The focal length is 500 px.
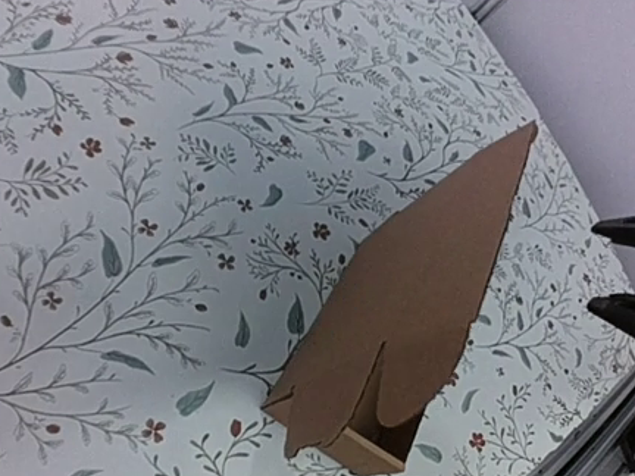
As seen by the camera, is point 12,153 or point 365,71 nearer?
point 12,153

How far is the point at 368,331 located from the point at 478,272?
0.078 m

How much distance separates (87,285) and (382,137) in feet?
1.108

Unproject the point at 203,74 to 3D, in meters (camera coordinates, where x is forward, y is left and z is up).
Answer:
(0.440, 0.106, 0.152)

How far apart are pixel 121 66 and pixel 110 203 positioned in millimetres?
140

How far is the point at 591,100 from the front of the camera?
0.757 metres

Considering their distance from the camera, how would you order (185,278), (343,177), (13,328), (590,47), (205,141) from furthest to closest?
(590,47)
(343,177)
(205,141)
(185,278)
(13,328)

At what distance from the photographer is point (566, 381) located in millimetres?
494

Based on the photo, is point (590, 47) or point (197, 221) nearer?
point (197, 221)

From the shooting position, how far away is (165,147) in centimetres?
38.2

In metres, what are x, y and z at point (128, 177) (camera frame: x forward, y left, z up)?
(0.354, 0.140, 0.047)

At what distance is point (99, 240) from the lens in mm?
321

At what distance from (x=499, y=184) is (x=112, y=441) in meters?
0.262

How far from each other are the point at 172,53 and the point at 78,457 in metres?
0.348

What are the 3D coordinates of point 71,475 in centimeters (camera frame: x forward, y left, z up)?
(24.3, 14.4, -13.3)

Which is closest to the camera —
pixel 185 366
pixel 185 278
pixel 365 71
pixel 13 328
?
pixel 13 328

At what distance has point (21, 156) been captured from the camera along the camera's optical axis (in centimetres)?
31.7

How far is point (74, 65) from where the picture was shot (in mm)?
375

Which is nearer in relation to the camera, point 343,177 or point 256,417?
point 256,417

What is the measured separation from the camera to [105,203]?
0.335 meters

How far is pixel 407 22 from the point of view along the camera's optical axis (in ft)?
2.260

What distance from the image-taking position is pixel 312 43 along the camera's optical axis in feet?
1.786

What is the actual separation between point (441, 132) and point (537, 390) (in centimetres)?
31.7
